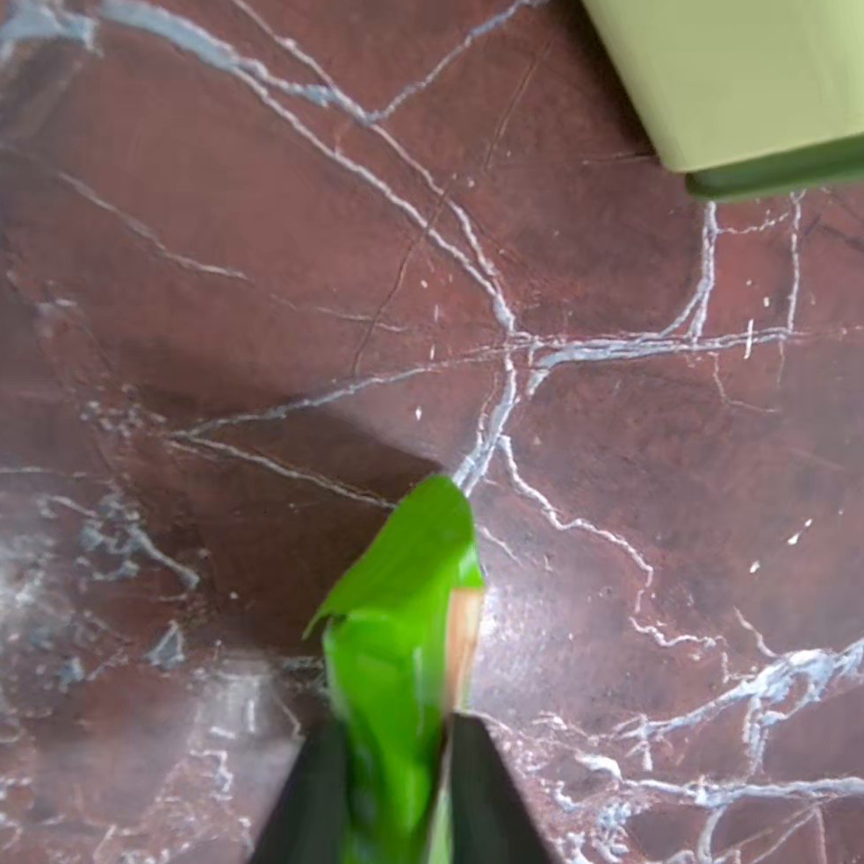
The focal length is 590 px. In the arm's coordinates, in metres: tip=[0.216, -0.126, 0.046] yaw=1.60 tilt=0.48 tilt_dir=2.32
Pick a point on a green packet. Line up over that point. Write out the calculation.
Green packet: pixel (397, 659)
Going straight down, the gripper lands at: (394, 741)
Gap right in the picture: about -0.003 m
Gap up in the picture: about 0.020 m
Picture right, in the arm's axes = (cos(yaw), sin(yaw)) = (cos(1.60), sin(1.60)) = (-0.029, 1.000)
Picture up, in the arm's axes = (-sin(yaw), cos(yaw)) = (-1.000, -0.029)
Move = gap right * picture right + gap up * picture up = -0.003 * (-0.029, 1.000) + 0.020 * (-1.000, -0.029) = (-0.020, -0.004) m
New position = tip + move = (0.216, -0.126) + (-0.020, -0.004) = (0.196, -0.130) m
Length of the move = sqrt((-0.020)^2 + (-0.004)^2) = 0.02040 m
Lined up already (within 0.02 m)? 0.02040 >= 0.02, so no
